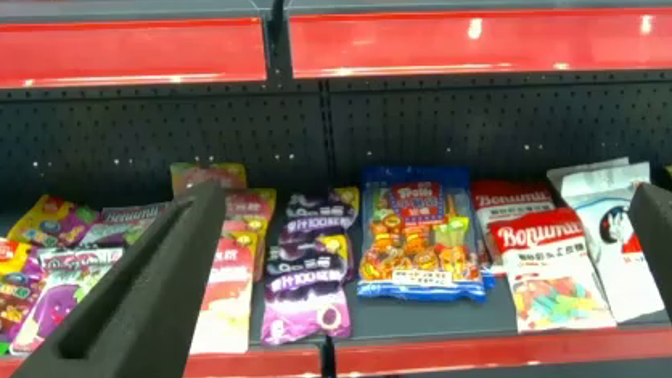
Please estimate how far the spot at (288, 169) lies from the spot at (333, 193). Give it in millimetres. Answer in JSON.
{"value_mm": 86}

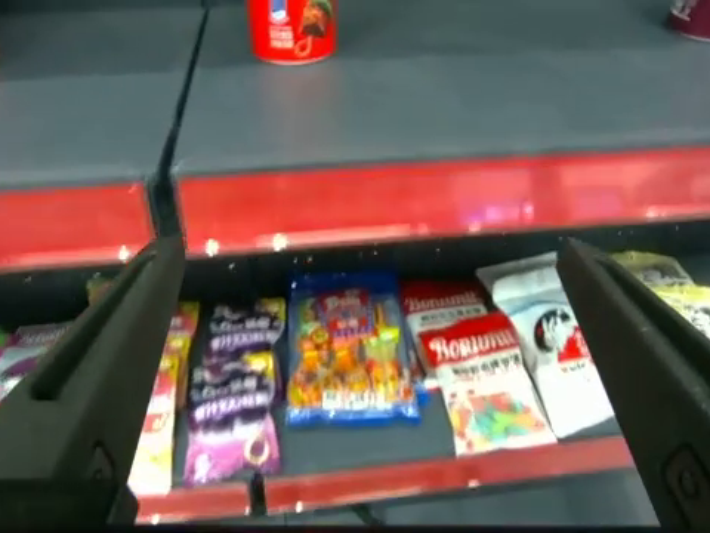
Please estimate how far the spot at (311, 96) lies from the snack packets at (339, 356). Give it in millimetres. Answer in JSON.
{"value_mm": 374}

